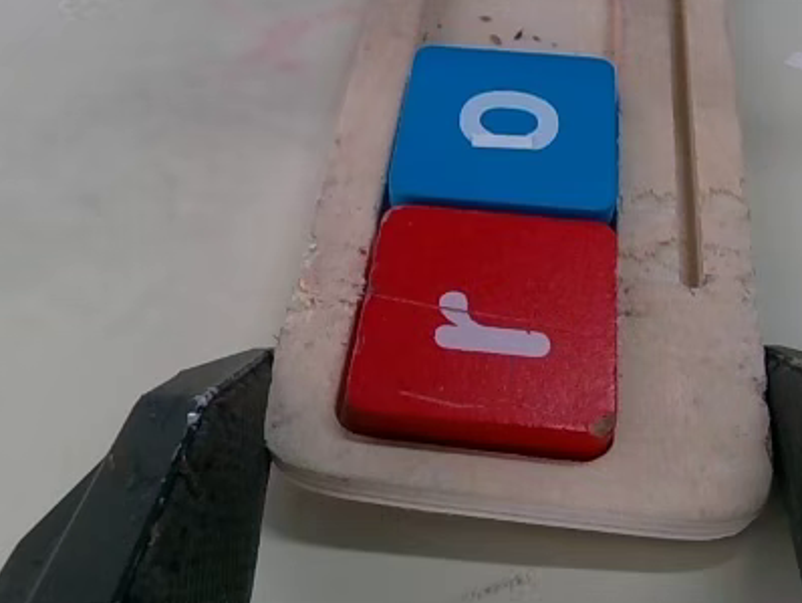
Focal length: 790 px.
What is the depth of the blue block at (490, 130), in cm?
10.9
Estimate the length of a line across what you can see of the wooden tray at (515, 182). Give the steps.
True span ≈ 5.7 cm
Edges: (325, 182), (742, 182)
Apparent span = 742 - 325 = 417 px
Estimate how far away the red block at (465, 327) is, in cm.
9.3
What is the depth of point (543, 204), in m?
0.100
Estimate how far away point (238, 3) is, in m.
0.138
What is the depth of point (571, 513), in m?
0.085
